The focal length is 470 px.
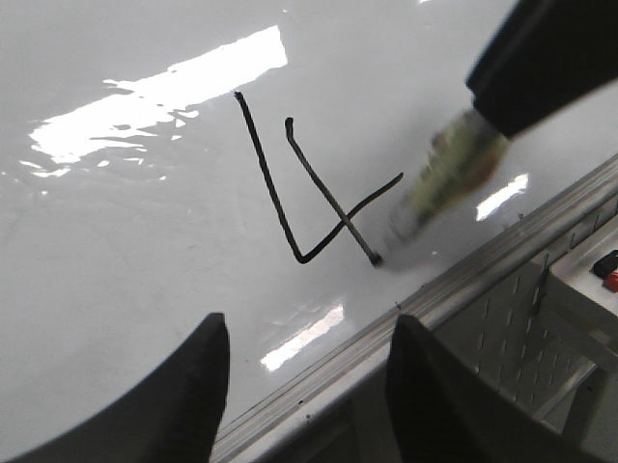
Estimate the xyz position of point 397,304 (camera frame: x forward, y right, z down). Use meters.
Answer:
(0.237, 0.044, 0.046)

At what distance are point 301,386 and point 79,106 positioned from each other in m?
0.16

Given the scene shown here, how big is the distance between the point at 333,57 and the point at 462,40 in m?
0.09

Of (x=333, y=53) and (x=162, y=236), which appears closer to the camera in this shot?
(x=162, y=236)

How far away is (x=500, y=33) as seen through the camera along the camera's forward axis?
0.586 ft

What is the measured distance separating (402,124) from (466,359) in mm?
260

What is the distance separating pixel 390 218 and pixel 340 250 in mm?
34

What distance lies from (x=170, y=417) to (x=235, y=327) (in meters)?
0.14

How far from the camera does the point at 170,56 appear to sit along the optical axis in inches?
9.13

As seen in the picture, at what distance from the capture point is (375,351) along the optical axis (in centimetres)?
22.4

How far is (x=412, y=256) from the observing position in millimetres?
248

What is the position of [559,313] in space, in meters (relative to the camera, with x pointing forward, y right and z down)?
(0.452, 0.235, 0.095)

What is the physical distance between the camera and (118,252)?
203 mm

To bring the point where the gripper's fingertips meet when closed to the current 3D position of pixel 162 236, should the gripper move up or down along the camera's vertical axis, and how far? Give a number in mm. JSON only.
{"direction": "up", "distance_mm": 22}

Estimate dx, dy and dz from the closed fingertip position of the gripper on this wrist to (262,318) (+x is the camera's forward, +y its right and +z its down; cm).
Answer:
(9.9, -2.1, 1.5)

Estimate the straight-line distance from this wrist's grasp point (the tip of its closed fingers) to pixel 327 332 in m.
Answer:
0.11

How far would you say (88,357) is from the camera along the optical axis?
0.624 feet

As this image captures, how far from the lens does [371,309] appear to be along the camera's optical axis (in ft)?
0.77

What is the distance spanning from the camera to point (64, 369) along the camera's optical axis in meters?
0.19

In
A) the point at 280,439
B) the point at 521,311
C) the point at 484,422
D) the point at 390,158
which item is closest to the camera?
the point at 484,422

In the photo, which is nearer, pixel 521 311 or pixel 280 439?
pixel 280 439

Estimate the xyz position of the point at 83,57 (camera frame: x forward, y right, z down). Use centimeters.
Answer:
(21.8, -10.2, -7.0)

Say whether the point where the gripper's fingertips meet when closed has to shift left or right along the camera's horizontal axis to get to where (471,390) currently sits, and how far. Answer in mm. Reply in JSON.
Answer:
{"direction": "right", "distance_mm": 28}

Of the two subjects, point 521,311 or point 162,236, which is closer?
point 162,236

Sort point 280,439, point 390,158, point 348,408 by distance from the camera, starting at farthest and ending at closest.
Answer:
point 390,158 > point 348,408 > point 280,439

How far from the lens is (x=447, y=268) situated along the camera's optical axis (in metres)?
0.25

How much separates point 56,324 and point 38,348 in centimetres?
1.1
